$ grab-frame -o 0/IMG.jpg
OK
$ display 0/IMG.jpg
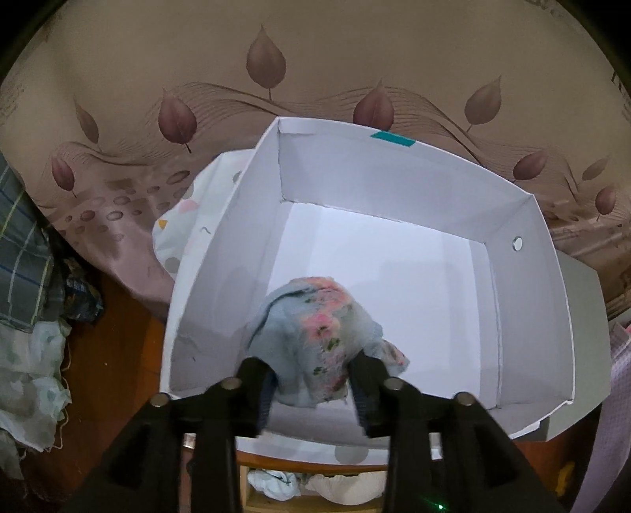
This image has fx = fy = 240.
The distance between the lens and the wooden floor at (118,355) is 59 centimetres.
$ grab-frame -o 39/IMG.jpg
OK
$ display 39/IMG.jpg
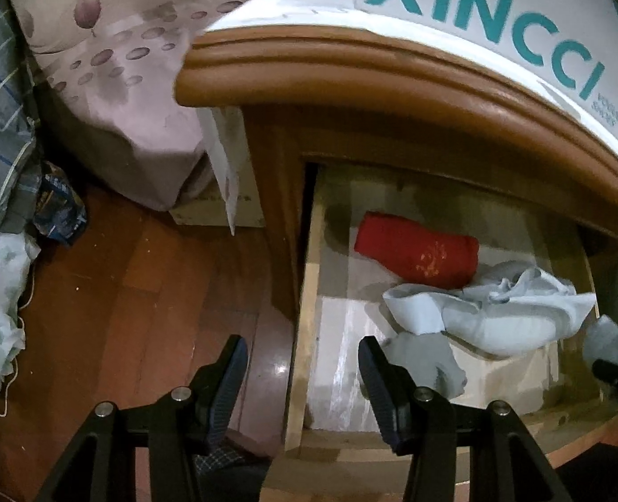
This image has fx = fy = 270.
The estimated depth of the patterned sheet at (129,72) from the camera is 33 centimetres.
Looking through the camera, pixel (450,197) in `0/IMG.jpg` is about 22 centimetres away.
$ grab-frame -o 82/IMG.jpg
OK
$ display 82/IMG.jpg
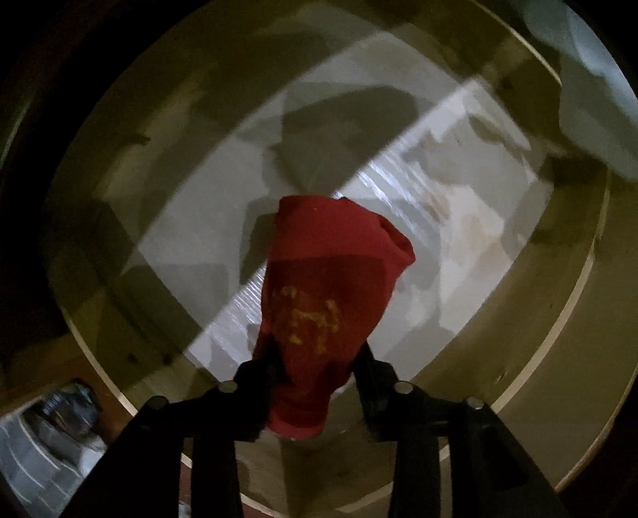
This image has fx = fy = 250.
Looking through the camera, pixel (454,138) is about 14 centimetres away.
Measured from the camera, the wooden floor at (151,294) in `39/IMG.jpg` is 52 centimetres away.
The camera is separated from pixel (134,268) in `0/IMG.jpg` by 44 centimetres.
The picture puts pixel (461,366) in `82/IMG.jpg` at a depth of 13 centimetres.
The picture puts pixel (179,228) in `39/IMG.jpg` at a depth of 60 centimetres.
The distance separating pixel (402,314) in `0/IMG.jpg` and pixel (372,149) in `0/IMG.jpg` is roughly 16 centimetres.
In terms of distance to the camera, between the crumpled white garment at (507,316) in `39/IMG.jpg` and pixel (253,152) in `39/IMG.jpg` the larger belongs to the crumpled white garment at (507,316) in `39/IMG.jpg`.
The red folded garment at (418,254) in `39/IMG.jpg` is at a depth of 23 centimetres.
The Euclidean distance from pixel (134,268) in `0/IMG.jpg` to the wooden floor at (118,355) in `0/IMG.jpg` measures 42 centimetres.
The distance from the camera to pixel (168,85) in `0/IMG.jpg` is 21 centimetres.
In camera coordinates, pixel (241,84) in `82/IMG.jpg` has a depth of 14 centimetres.
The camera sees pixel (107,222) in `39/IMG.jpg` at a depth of 61 centimetres.
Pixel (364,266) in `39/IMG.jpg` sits 27 centimetres from the camera.
